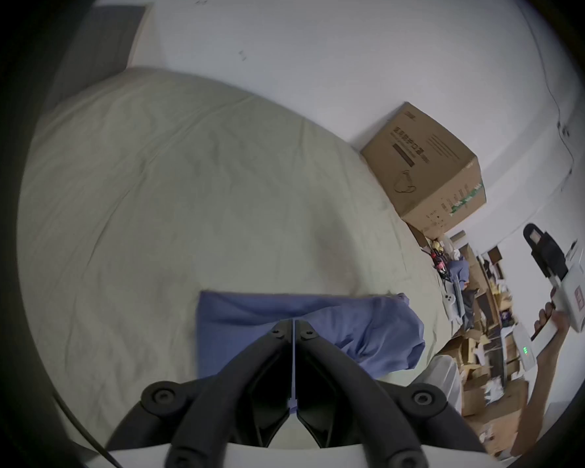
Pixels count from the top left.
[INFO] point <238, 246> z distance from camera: 25.6 centimeters
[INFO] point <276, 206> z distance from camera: 34.8 centimeters
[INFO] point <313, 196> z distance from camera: 44.3 centimeters
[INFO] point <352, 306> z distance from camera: 27.4 centimeters
